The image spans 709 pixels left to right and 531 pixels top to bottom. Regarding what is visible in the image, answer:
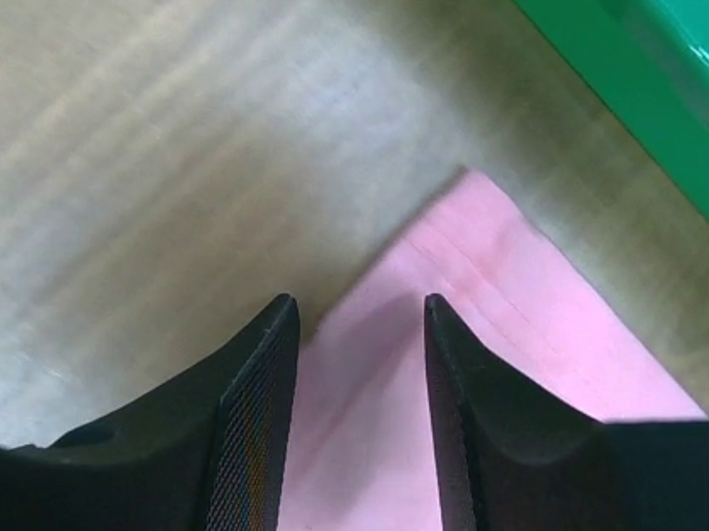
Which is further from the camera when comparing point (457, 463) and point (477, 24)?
point (477, 24)

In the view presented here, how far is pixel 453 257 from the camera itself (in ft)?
0.522

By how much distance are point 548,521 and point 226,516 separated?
0.163ft

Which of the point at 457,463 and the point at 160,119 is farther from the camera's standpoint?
the point at 160,119

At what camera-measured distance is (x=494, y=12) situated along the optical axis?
0.154 metres

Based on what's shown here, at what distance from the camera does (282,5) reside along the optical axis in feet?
0.478

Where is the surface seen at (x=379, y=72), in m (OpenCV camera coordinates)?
(0.006, -0.045, 0.151)

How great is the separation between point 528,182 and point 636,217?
3.1 cm

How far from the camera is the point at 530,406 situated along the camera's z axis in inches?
3.37

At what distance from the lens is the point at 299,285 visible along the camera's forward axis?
6.08 inches

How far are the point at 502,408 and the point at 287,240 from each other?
79mm

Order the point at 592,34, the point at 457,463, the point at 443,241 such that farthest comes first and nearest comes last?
the point at 443,241 > the point at 592,34 > the point at 457,463

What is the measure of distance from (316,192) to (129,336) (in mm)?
52

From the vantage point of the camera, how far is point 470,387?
0.305 ft

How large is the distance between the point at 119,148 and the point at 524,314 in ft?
0.335

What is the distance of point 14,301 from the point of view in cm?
14.5

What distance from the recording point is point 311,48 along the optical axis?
14.8 centimetres

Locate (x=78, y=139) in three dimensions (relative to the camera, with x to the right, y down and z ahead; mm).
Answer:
(-59, -27, 143)

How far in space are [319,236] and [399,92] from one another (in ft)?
0.125

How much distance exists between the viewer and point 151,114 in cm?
14.4

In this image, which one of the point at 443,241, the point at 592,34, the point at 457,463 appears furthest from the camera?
the point at 443,241

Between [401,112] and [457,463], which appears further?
[401,112]

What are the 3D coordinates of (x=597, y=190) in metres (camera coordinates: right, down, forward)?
(0.061, -0.019, 0.164)
